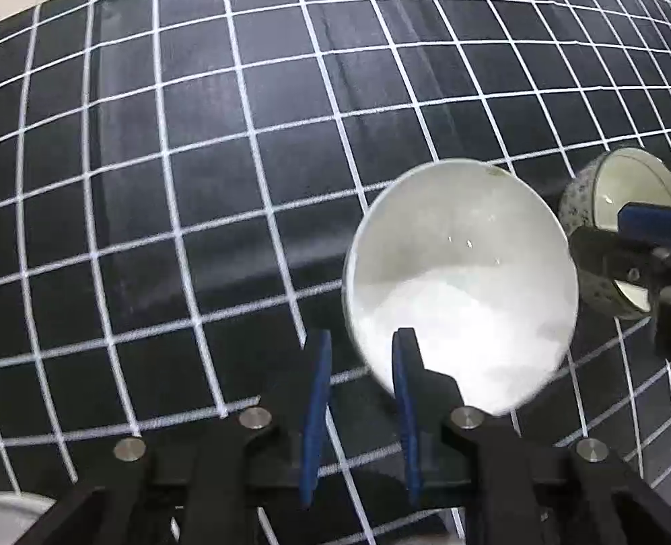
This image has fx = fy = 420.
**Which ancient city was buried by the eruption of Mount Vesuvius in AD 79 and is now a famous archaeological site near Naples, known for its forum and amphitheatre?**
Pompeii

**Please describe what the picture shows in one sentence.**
The picture shows a round white vessel and a small patterned cup on a black surface with a white grid, with dark gripper fingers with blue inner surfaces in the foreground.

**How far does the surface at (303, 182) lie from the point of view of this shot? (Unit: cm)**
The scene depth at the surface at (303, 182) is 22.1 cm.

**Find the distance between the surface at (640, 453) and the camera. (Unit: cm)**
The scene depth at the surface at (640, 453) is 22.9 cm.

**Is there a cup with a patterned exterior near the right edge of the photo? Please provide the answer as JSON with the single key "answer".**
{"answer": "yes"}

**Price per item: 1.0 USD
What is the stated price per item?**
1.0 USD

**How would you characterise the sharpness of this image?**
The image is somewhat soft and lacks fine detail.

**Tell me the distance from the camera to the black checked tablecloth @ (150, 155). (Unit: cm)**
The black checked tablecloth @ (150, 155) is at a depth of 21.0 cm.

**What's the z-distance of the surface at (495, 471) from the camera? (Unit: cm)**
Relative to the camera, the surface at (495, 471) sits at a depth of 6.4 cm.

